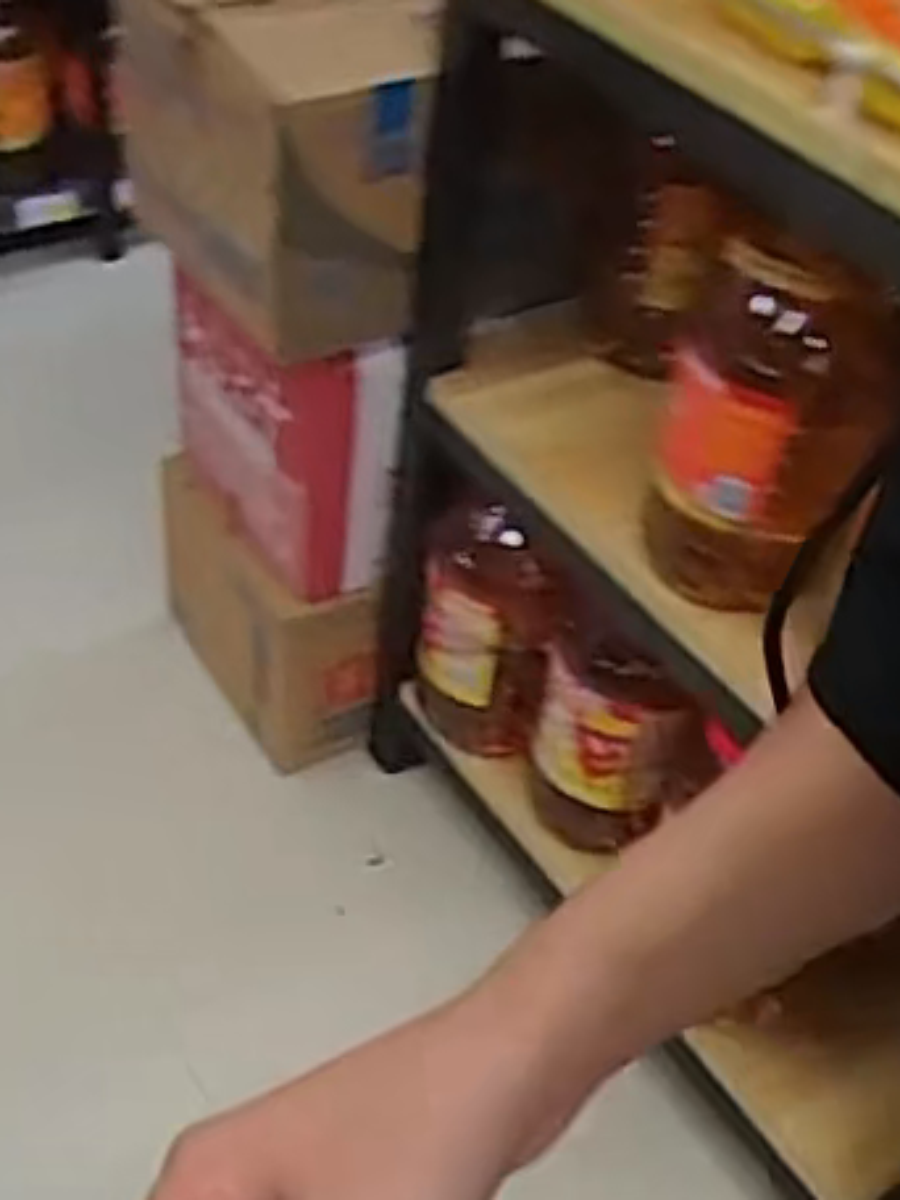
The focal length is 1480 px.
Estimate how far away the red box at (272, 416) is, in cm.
146.3
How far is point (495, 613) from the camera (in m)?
1.36
